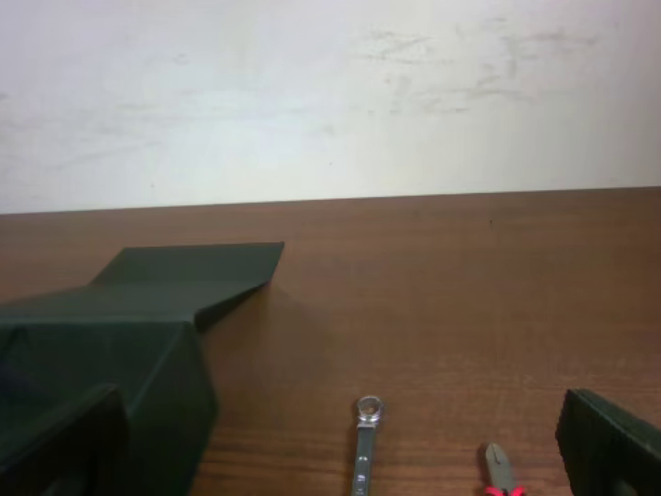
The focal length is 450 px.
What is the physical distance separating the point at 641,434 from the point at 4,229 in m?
0.80

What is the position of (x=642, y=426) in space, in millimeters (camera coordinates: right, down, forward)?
(52, 30, 73)

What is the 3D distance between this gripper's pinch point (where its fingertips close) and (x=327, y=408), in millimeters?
253

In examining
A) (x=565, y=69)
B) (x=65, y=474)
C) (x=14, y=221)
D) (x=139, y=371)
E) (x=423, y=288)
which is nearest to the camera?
(x=65, y=474)

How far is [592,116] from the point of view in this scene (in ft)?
1.81

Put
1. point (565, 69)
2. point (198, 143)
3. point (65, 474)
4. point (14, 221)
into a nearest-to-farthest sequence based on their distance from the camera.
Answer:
1. point (65, 474)
2. point (565, 69)
3. point (198, 143)
4. point (14, 221)

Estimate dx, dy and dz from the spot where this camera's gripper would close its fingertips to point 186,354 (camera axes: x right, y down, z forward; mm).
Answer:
(-89, 30, 179)

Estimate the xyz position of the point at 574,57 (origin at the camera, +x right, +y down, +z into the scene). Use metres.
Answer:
(0.293, -0.228, 0.522)

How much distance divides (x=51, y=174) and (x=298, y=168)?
37.6cm

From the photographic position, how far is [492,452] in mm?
286

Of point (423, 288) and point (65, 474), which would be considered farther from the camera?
point (423, 288)

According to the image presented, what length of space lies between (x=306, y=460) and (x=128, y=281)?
305 millimetres

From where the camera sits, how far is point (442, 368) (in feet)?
1.16

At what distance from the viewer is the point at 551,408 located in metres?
0.31

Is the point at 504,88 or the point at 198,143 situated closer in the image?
the point at 504,88

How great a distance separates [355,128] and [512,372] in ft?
1.24

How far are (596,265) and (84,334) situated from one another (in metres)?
0.47

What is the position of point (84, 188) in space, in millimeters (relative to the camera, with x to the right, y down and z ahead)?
(-372, -91, 684)

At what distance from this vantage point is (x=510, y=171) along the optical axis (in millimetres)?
602

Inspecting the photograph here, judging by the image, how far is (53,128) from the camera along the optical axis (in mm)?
640

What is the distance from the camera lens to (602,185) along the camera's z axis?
0.60m

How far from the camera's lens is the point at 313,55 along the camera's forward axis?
55.7 cm

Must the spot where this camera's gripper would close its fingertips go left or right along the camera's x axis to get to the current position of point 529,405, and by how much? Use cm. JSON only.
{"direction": "right", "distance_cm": 14.1}

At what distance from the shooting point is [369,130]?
596 mm

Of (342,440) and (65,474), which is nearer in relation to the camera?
(65,474)

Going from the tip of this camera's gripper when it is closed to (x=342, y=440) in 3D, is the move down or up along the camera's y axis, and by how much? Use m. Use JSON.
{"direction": "down", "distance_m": 0.099}

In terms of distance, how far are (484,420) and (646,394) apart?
12.0 centimetres
